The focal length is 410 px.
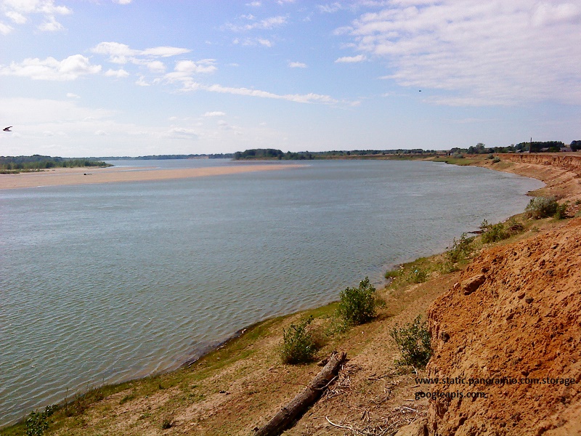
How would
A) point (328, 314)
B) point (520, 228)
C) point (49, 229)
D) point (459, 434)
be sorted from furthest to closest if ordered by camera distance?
point (49, 229), point (520, 228), point (328, 314), point (459, 434)

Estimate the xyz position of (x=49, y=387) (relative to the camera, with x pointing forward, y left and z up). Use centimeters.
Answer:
(1234, 726, -511)

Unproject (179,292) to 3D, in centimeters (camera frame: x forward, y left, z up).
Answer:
(1997, 544, -363)

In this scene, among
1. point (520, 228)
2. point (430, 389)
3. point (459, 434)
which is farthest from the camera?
point (520, 228)

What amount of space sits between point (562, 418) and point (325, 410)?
15.2 feet

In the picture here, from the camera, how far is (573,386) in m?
4.05

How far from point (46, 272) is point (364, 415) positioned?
22.7 metres

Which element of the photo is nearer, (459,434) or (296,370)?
(459,434)

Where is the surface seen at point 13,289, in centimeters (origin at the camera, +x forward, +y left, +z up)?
(2078, 1407, -363)

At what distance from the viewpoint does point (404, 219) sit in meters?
37.7

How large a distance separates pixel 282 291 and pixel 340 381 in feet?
36.8

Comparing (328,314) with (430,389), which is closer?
(430,389)

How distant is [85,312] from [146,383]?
7.11 meters

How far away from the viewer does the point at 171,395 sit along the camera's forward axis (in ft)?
36.2

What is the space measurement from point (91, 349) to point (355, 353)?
9703 mm

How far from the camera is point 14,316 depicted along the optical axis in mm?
17266

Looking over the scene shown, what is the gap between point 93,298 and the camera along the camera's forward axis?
19453 millimetres

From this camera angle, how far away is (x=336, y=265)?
77.8 feet

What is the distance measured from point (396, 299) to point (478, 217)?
1039 inches

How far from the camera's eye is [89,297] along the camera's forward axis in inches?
769

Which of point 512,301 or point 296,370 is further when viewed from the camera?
point 296,370

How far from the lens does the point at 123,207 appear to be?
52219mm

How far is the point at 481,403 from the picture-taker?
4.67m
